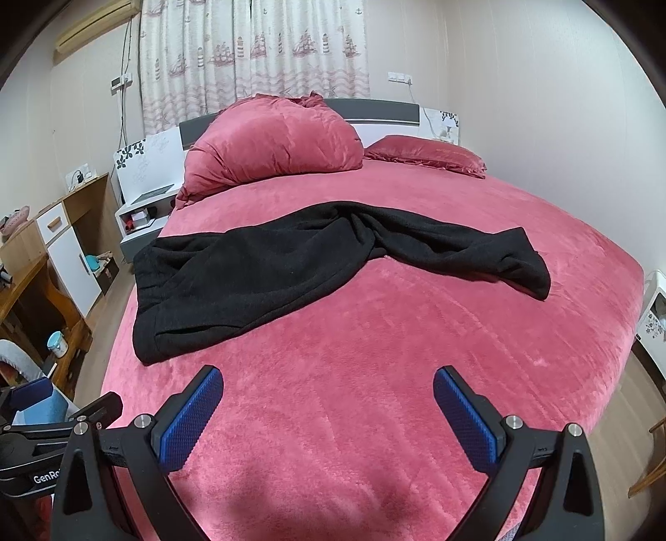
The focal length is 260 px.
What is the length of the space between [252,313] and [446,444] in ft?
0.980

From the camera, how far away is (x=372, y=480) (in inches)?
7.43

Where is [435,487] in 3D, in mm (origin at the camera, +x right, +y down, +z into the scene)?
(102, 187, 173)

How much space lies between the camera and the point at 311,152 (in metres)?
0.990

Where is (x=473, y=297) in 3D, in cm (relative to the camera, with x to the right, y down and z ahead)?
(23.8, 1.2, 37.3)

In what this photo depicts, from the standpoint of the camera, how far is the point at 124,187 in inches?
52.59

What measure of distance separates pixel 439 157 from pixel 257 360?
1.352 m

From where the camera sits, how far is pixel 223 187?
960 millimetres

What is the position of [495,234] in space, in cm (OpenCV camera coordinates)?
(33.4, -11.1, 42.6)

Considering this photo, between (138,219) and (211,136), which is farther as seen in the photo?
(138,219)

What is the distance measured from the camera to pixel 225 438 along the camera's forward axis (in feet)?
0.742

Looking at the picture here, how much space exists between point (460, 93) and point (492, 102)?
424 millimetres

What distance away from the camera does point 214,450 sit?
0.214m

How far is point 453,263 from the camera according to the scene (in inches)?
16.10

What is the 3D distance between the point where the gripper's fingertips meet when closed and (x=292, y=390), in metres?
0.170

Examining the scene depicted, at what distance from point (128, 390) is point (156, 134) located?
179.8 centimetres

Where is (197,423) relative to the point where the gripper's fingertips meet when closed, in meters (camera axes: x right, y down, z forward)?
(-0.051, 0.015, -0.050)

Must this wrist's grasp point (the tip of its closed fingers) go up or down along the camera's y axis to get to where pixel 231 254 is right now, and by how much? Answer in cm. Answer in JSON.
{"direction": "up", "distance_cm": 9.7}

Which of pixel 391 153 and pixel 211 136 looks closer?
pixel 211 136

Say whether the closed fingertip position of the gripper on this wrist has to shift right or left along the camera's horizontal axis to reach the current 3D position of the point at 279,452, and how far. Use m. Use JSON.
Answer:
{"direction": "left", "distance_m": 0.050}

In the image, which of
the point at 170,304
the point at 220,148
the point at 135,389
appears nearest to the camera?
the point at 135,389

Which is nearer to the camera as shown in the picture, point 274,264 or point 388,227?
point 274,264

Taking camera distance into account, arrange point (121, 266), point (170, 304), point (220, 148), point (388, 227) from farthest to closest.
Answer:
point (121, 266) → point (220, 148) → point (388, 227) → point (170, 304)

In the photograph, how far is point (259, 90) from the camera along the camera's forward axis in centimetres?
133.9

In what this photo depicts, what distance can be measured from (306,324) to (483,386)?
0.249 meters

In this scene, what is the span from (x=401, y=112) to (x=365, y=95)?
338 mm

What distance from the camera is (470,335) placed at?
0.316m
